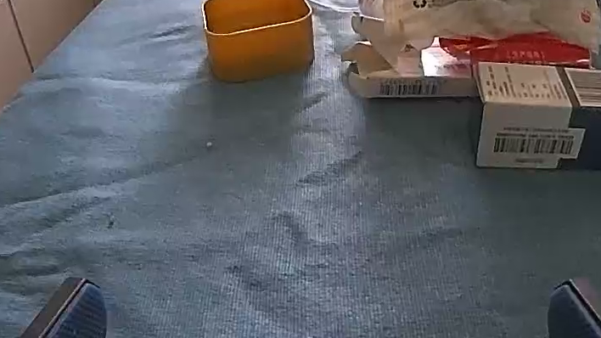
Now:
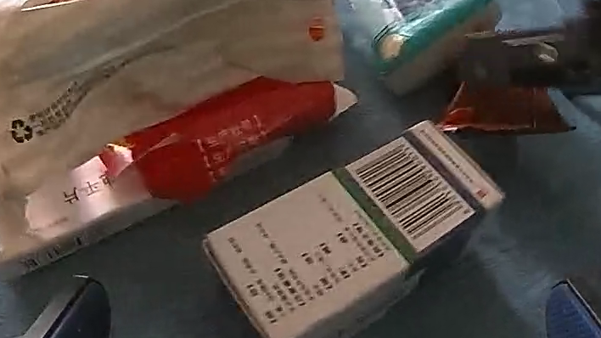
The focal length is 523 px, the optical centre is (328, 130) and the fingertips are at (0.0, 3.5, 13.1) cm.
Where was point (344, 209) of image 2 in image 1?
[553, 78]
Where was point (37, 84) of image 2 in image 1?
out of view
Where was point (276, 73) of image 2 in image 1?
[558, 33]
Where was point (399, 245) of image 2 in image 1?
[572, 99]
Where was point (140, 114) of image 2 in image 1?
[480, 29]
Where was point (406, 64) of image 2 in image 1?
out of view
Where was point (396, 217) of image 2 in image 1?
[578, 91]
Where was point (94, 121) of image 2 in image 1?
[456, 18]
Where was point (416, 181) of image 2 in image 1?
[598, 85]
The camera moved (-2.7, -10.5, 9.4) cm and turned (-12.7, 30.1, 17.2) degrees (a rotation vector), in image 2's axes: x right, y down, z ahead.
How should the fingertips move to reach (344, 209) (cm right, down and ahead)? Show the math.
Match in image 1: (553, 78)
Lens distortion: large, but it has little effect on this depth
Without the rotation = (553, 78) rotated by (12.7, -30.1, -17.2) degrees = (230, -60)
Parallax in y = -60 - 209 = -269 px
Pixels from centre = -60 - 130 = -190 px
Depth = (focal length * move down - pixels from centre * move ahead) / parallax = (523 * (-10.5) - (-190) * 9.4) / (-269) = (-5491.5 - (-1786)) / (-269) = -3705.5 / (-269) = 13.8 cm
Right of the camera = (x - centre x) * depth / focal length = (344 - 328) * 13.8 / 523 = 0.4 cm
Down from the camera = (y - centre y) * depth / focal length = (209 - 130) * 13.8 / 523 = 2.1 cm
From the fingertips = (right, down, depth) - fingertips = (0.4, 2.1, 13.8) - (0.0, 3.5, 13.1) = (0.4, -1.4, 0.7) cm
Would closing now pinch that exact spot? maybe
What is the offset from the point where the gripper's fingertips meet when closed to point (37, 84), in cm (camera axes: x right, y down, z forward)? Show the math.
Match in image 1: out of view, so can't triangulate
Depth ≈ 11.9 cm
Right of the camera ≈ -7.5 cm
Down from the camera ≈ -1.2 cm
From the fingertips = (right, down, depth) - fingertips = (-7.5, -1.2, 11.9) - (0.0, 3.5, 13.1) = (-7.5, -4.7, -1.2) cm
Would closing now pinch that exact spot? no
